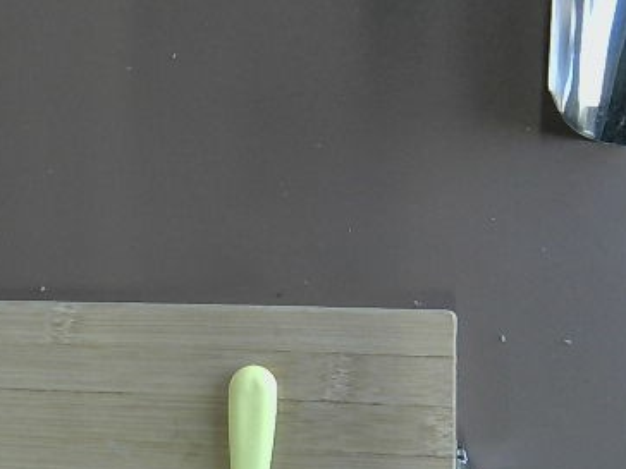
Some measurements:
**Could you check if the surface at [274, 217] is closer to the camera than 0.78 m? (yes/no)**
yes

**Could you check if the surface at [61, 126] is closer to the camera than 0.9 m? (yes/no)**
yes

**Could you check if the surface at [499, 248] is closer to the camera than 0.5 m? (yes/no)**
yes

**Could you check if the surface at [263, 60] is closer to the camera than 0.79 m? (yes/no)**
yes

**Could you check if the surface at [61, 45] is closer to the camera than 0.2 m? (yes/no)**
no

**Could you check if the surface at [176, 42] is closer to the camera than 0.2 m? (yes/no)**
no

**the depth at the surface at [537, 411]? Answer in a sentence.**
It's 0.362 m away.

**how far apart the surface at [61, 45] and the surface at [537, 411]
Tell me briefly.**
Roughly 0.293 m in a straight line.

